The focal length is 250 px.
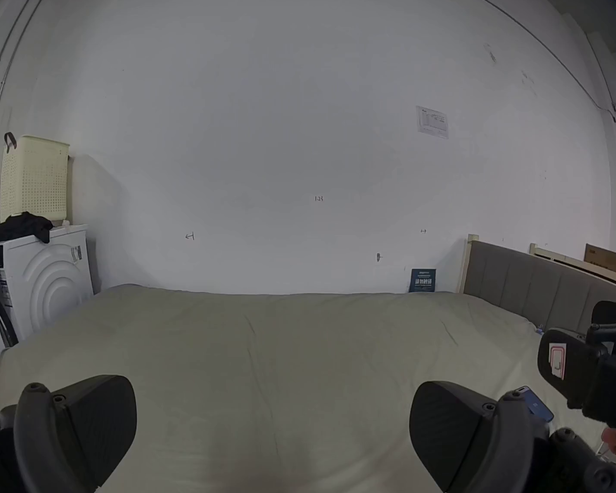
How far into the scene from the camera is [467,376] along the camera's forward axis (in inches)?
21.18

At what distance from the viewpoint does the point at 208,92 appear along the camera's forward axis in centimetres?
104.1

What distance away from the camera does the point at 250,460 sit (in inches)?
11.72

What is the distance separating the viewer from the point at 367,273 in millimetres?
1293

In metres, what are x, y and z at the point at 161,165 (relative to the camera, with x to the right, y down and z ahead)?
(-0.735, -0.431, 1.064)

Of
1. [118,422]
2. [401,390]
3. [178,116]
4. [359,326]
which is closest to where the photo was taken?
[118,422]

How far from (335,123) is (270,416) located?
1.24 meters

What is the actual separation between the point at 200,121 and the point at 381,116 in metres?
0.94

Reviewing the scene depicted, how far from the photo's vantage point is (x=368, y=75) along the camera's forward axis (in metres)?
1.14

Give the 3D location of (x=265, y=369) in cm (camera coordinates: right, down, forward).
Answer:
(-10.4, 31.4, 56.4)

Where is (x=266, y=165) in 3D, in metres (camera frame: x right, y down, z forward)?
(-0.193, -0.397, 1.143)

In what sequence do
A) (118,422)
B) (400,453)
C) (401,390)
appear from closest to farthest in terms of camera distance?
1. (118,422)
2. (400,453)
3. (401,390)

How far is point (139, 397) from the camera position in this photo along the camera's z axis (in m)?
0.38

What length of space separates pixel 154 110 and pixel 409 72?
57.17 inches

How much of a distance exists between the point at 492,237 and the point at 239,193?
162.0cm

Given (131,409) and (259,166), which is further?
(259,166)

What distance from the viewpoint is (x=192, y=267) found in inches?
45.63

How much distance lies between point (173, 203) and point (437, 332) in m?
1.31

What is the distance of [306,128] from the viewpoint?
44.95 inches

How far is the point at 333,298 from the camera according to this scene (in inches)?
44.41

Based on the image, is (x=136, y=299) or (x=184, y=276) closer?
(x=136, y=299)

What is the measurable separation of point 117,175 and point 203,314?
93.0cm

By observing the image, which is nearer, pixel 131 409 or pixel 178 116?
pixel 131 409
